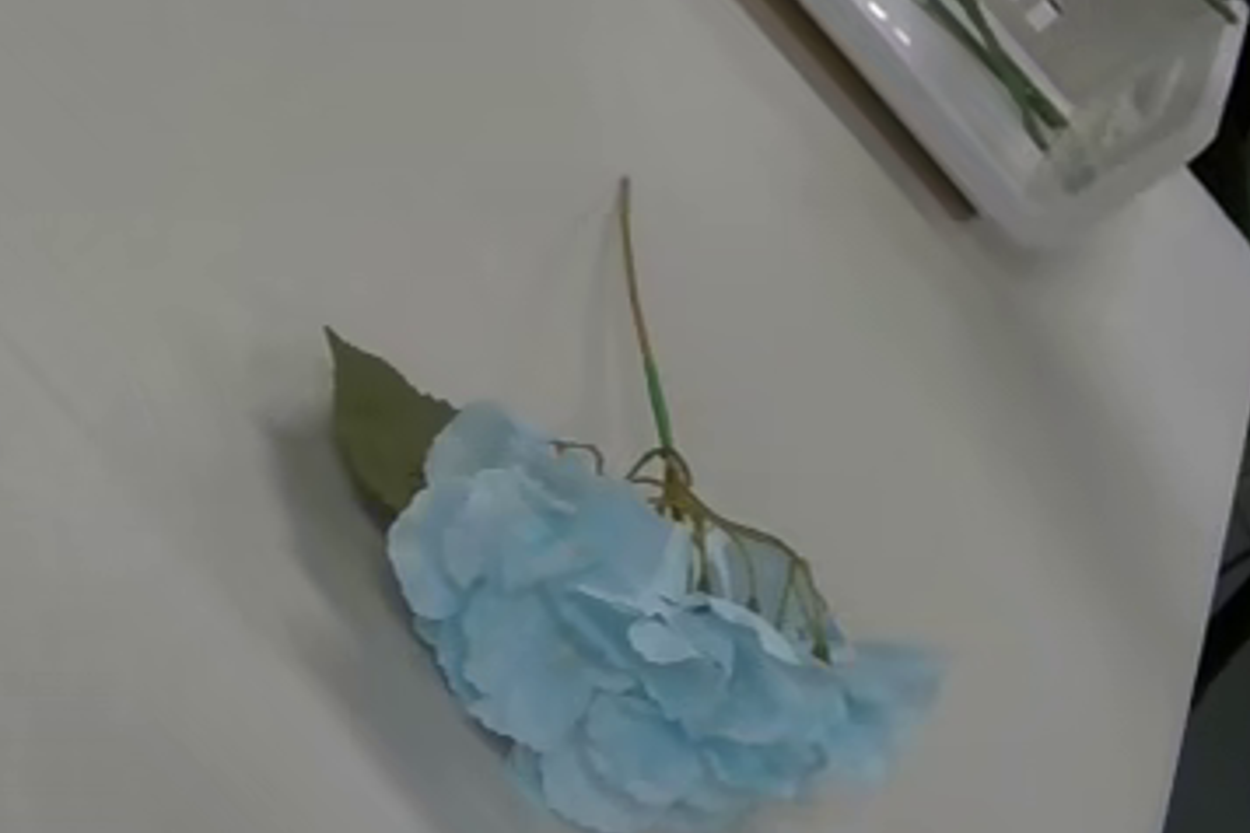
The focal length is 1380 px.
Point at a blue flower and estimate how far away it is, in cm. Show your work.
Location: (561, 614)
Opposite edges: (392, 531), (825, 782)
Span in the image = √((825 - 392)² + (782 - 531)²) = 500 px
Physical span ≈ 14.0 cm
Depth = focal length · physical span / span in the image = 1380 · 14.0 / 500 = 38.6 cm
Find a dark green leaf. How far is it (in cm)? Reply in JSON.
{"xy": [379, 425], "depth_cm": 41.0}
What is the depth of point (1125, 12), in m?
0.866
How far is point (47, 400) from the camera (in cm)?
35.8
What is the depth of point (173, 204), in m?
0.415
